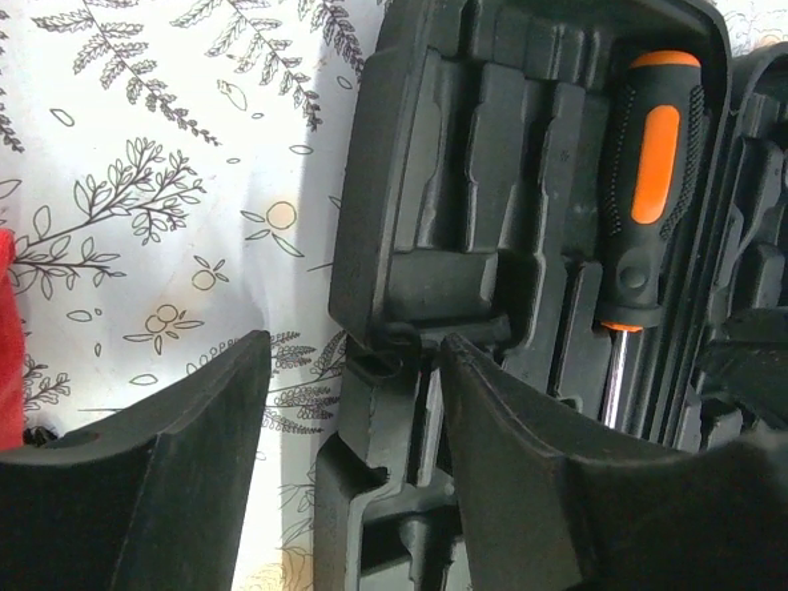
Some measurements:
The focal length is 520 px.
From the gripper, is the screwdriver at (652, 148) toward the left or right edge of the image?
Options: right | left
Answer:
right
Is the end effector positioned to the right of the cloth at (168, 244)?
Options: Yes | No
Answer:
Yes
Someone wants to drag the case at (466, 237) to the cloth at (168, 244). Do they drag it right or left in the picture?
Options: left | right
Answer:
left
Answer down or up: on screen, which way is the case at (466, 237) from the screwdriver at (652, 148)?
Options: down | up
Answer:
down
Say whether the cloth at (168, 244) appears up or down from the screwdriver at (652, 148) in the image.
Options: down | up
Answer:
down
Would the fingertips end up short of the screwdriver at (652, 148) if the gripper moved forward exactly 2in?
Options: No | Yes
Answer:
Yes
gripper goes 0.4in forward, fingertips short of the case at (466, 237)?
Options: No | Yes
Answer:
Yes
